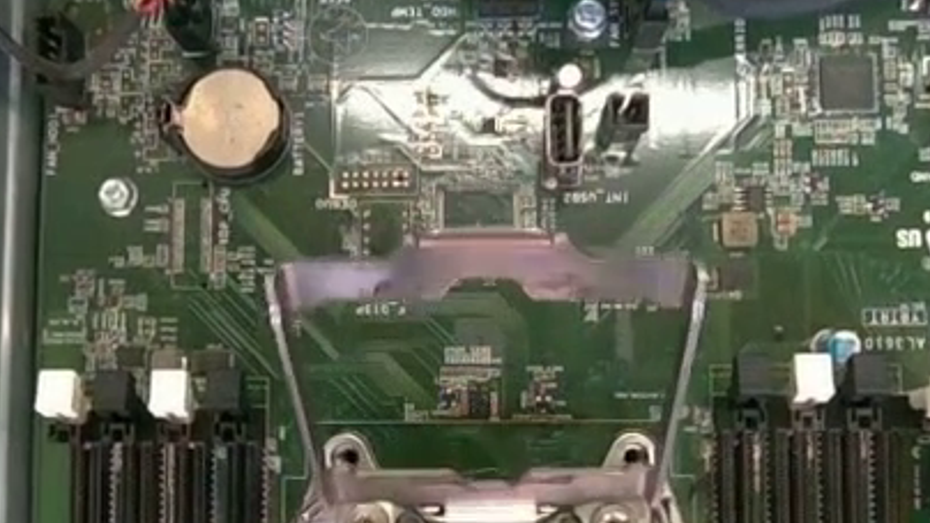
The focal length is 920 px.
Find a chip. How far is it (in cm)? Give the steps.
Position in the image: (848, 74)
Opposite edges: (818, 82), (875, 82)
Span in pixels = 875 − 818 = 57 px
Real span ≈ 1.2 cm
Depth = focal length × real span ÷ span in pixels = 920 × 1.2 ÷ 57 = 19.4 cm
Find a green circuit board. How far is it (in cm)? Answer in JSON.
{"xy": [786, 164], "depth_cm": 18.1}
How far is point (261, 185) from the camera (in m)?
0.18
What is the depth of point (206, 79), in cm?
17.8
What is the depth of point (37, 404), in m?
0.16
